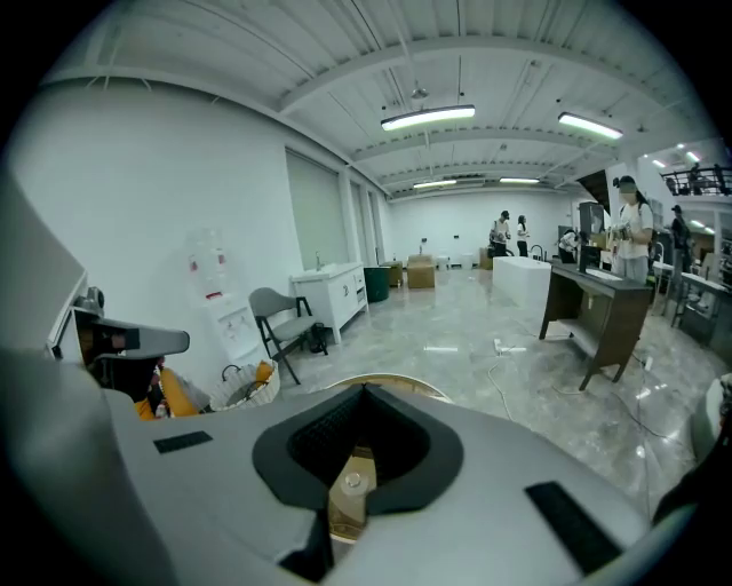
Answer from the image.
> Depth reading at the surface at (219, 396)? In m, please.
0.76
> Give the depth of the surface at (315, 290) relative to the camera. In m, please.
1.78
> Estimate how far from the lens the surface at (410, 155) is. In m, please.
3.08
> Which of the surface at (414, 318) or the surface at (436, 374) is the shorter distance from the camera?
surface at (436, 374)
> camera to the surface at (355, 203) distance pls
In m, please.
3.69
> The surface at (355, 203) from the surface at (315, 290), distance? In m, please.
2.84
> How much distance separates the camera from the surface at (321, 278)? In m, please.
1.70
